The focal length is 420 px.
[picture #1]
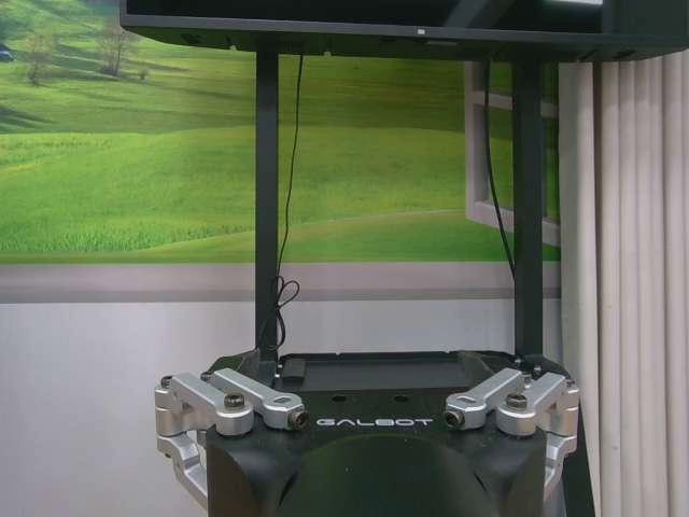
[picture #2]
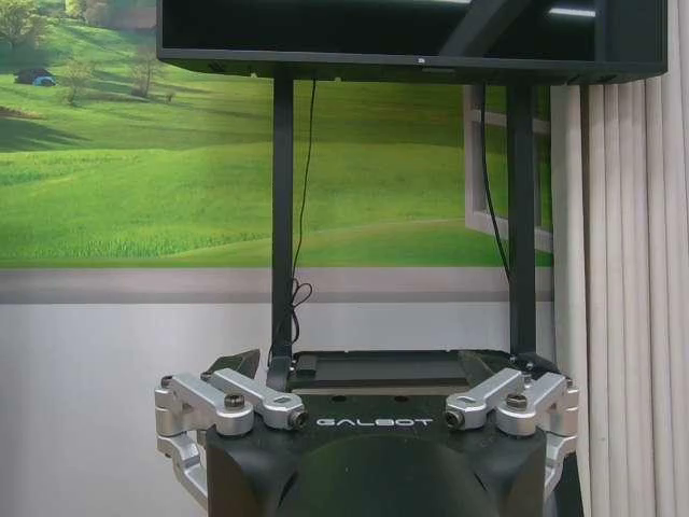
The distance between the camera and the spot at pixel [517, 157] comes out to ninety-four centimetres.
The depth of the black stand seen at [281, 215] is eighty-nine centimetres.
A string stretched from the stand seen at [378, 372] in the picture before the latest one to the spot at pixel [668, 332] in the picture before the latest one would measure fifty-nine centimetres.
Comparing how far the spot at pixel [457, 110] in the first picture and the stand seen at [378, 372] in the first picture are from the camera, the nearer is the stand seen at [378, 372] in the first picture.
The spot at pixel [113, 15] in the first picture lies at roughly ninety-four centimetres from the camera.
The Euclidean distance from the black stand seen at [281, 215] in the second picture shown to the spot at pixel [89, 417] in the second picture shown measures sixty-nine centimetres.
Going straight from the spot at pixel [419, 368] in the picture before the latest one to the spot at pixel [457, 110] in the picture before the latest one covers fifty-nine centimetres.
